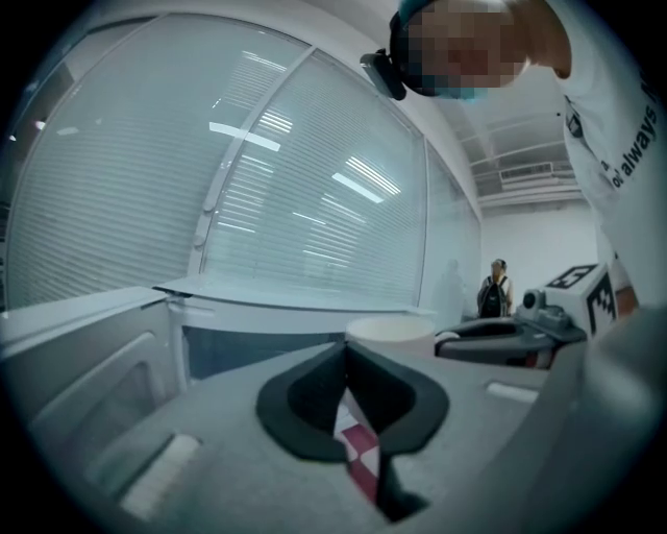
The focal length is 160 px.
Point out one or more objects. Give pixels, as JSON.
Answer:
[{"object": "cup", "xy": [392, 332]}, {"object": "door", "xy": [83, 359]}]

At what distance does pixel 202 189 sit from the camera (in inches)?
14.28

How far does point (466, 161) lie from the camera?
201.0 cm

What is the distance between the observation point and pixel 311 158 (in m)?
0.576

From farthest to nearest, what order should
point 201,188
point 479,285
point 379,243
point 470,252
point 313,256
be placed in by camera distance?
point 479,285 > point 470,252 > point 379,243 > point 313,256 > point 201,188

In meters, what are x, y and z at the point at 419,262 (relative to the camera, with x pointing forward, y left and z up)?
(1.021, -0.584, 0.032)

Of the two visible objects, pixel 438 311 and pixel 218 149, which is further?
pixel 438 311

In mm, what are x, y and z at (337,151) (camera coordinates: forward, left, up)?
(643, -7, 542)

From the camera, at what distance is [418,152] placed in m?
1.054

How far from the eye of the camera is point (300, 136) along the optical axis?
543 mm

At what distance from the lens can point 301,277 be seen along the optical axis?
0.577 meters

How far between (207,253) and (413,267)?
1069 mm

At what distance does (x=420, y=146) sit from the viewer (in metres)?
1.087

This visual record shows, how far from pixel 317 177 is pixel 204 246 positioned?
19.14 inches

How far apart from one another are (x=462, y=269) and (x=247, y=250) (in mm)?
2154

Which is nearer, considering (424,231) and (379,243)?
(379,243)

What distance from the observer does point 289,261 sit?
1.800 ft

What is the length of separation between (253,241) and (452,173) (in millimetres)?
2219
